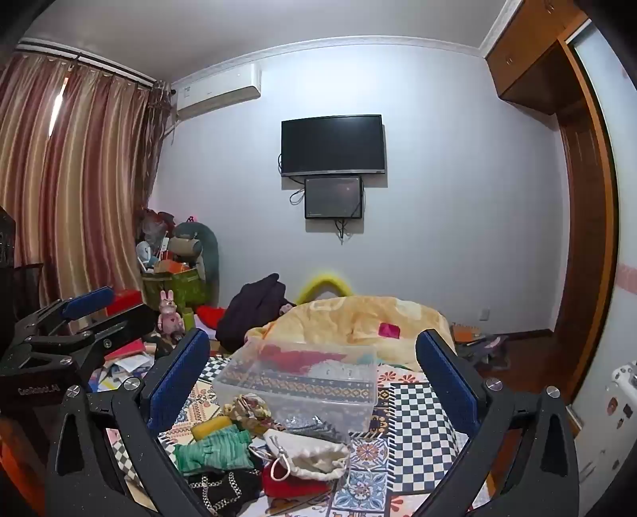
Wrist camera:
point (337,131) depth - 154 cm.
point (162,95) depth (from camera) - 166 cm.
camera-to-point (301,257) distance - 183 cm.
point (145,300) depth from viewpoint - 163 cm.
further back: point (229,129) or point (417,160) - Point (229,129).
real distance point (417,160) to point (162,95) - 241 cm.
